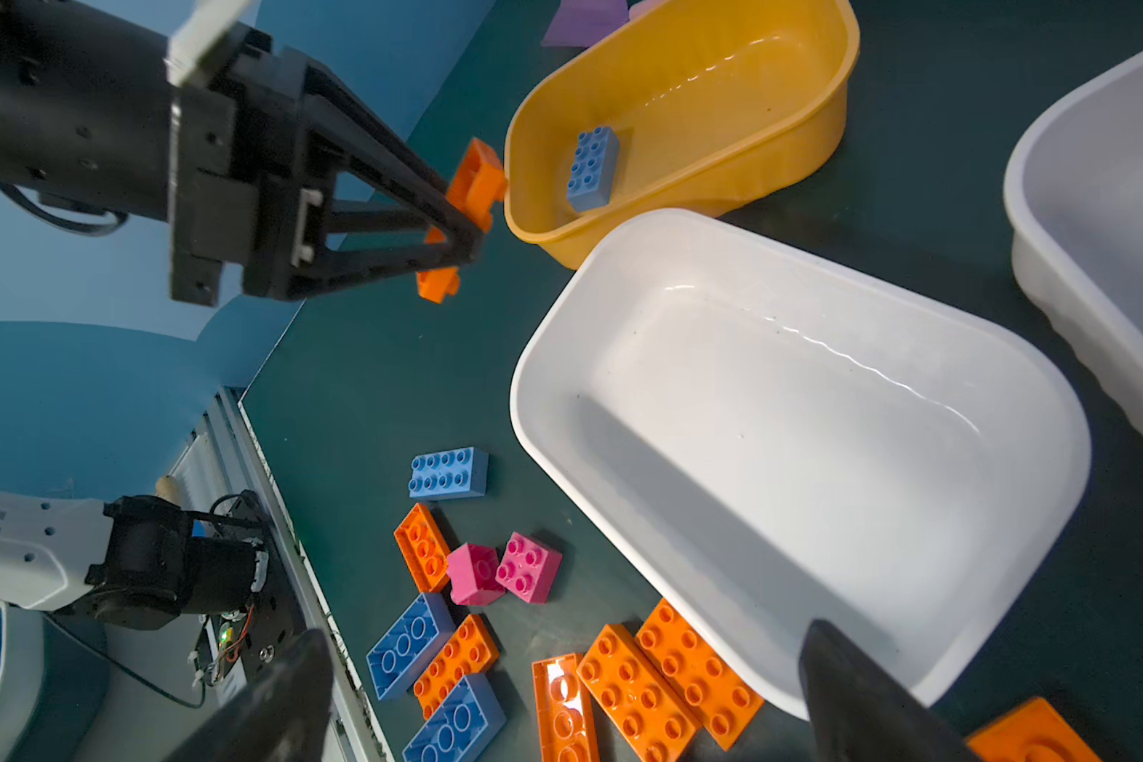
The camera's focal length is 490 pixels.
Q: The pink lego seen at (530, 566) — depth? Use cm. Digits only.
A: 31.1
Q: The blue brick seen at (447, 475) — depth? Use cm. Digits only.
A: 38.2
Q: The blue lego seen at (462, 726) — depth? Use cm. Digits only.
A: 30.0
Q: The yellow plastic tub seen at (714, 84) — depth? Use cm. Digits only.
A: 39.5
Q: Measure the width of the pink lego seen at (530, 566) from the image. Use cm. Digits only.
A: 3.6
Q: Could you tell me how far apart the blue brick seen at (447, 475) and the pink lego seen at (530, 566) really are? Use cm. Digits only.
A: 10.7
